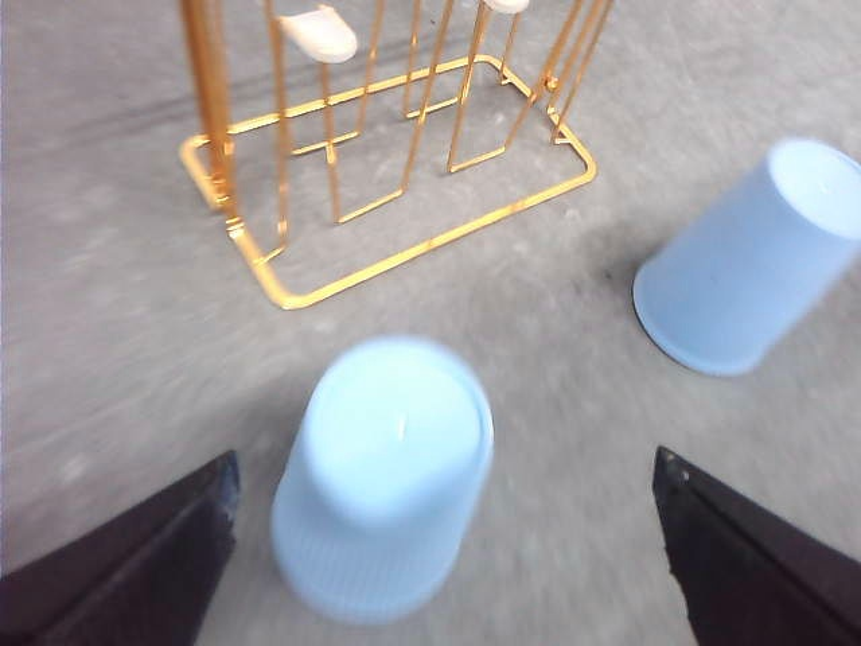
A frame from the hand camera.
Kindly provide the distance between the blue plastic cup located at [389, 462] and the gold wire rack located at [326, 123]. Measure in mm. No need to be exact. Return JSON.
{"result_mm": 279}

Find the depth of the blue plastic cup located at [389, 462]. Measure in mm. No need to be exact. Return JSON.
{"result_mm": 174}

